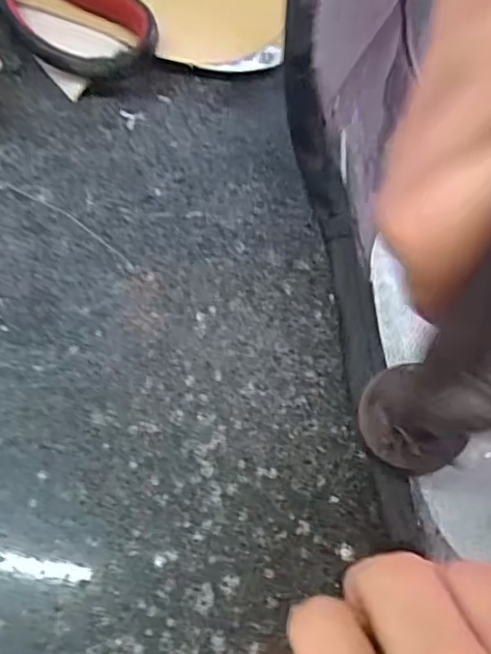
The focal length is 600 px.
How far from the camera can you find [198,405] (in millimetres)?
206

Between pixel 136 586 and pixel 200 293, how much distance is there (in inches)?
4.27

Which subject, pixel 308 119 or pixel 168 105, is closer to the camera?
pixel 308 119

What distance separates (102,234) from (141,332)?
47 millimetres

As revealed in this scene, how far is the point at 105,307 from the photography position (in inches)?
8.72

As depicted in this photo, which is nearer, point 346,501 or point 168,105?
point 346,501

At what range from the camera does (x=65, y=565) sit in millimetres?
173

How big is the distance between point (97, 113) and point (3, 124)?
0.133ft

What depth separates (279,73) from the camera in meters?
0.287

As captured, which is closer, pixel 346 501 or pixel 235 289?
pixel 346 501

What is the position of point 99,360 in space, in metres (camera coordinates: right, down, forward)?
(-0.052, 0.012, 0.210)

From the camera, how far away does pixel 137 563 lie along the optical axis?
17.7 cm

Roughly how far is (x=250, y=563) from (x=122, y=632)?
4.4 centimetres

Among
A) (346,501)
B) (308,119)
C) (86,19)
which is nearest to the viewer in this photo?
(346,501)

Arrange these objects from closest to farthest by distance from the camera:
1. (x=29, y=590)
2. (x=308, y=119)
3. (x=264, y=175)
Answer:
1. (x=29, y=590)
2. (x=308, y=119)
3. (x=264, y=175)

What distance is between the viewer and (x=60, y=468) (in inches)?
7.44

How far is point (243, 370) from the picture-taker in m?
0.215

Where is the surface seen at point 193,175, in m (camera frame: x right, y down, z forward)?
(-0.023, -0.061, 0.259)

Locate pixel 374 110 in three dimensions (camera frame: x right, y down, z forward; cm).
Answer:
(4.6, -7.9, 25.0)

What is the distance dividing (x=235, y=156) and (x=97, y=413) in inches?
4.98

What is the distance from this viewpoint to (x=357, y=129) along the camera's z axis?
0.246 metres

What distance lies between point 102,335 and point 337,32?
0.128 metres

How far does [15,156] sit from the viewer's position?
9.96 inches
